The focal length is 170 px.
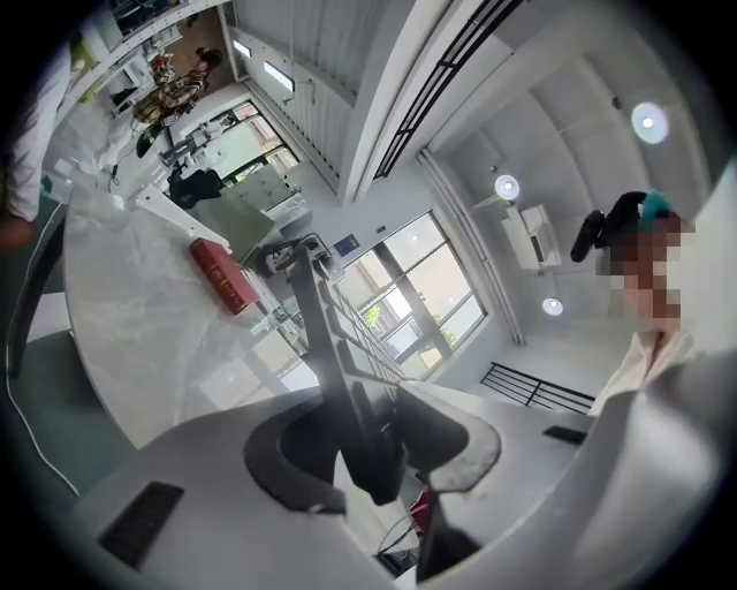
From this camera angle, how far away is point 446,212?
9.561 feet

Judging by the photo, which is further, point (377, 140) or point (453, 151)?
point (453, 151)

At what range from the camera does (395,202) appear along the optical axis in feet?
9.46

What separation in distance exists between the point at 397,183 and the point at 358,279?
1.94 meters

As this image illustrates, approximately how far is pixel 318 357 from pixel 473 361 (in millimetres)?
3939

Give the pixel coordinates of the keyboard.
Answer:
(333, 346)

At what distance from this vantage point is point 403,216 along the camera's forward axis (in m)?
2.90

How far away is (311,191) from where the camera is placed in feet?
8.82

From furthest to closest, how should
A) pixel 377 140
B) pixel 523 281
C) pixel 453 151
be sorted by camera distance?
pixel 523 281 > pixel 453 151 > pixel 377 140

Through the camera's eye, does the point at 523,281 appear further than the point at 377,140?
Yes

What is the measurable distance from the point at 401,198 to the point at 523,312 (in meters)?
3.31

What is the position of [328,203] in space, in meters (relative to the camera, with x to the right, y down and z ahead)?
(-0.728, -1.662, 2.772)

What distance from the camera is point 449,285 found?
10.746ft

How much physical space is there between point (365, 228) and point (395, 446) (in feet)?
10.01

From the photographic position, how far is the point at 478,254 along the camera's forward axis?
110.18 inches

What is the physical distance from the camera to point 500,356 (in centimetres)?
322.5

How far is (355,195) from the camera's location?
9.459ft

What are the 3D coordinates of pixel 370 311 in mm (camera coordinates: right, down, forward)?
(-4, 238, 3061)
